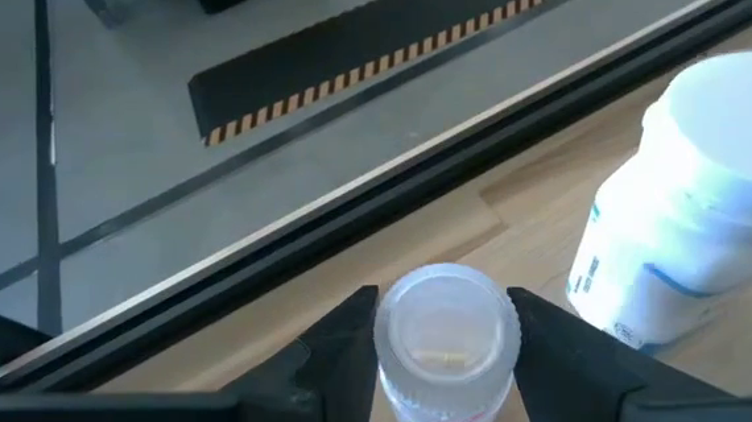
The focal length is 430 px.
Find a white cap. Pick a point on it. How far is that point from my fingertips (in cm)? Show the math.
Where the fingertips would meet: pixel (444, 305), depth ~ 11.0 cm
White cap: pixel (443, 339), depth ~ 8.9 cm
Ahead = object depth - fingertip depth = 8.9 - 11.0 = -2.1 cm
Right of the fingertips ~ -0.2 cm
Down from the fingertips ~ 0.4 cm
Total distance = sqrt(ahead**2 + right**2 + down**2) = sqrt((-2.1)**2 + (-0.2)**2 + 0.4**2) = 2.1 cm
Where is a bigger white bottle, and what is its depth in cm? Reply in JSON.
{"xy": [698, 199], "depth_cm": 8.1}
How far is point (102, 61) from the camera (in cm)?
215.7
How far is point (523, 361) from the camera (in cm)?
9.1
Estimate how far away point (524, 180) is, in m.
0.235
